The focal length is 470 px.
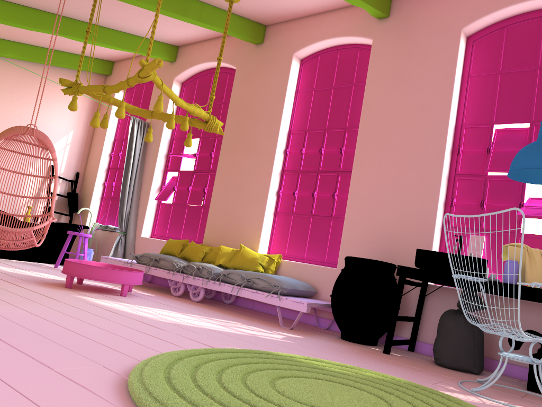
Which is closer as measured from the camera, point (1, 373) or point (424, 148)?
point (1, 373)

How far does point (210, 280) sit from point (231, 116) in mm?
2739

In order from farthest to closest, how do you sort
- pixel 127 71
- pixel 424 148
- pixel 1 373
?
pixel 127 71 > pixel 424 148 > pixel 1 373

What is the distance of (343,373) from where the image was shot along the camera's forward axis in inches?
111

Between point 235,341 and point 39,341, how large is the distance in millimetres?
1452

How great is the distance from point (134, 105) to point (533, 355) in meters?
7.97

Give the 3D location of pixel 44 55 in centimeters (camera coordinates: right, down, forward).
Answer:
(-411, -278, 853)

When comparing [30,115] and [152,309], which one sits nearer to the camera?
[152,309]

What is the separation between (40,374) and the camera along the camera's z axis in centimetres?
196

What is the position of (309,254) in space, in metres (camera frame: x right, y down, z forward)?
(0.50, 0.59, 6.06)

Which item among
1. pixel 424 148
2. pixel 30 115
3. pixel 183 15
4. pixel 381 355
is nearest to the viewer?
pixel 381 355

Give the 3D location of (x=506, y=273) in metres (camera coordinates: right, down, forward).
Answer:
(1.97, 0.54, 3.93)

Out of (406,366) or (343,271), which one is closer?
(406,366)

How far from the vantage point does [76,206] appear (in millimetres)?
9072

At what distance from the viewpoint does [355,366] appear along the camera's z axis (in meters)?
3.09

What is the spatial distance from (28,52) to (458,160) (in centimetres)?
744

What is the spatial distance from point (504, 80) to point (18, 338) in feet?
16.5

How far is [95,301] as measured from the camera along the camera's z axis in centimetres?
439

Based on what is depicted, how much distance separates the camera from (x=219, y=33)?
24.7ft

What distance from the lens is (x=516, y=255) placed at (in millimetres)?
4023

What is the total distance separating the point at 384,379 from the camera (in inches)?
112

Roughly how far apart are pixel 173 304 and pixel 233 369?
9.45ft

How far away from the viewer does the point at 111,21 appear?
6946 mm
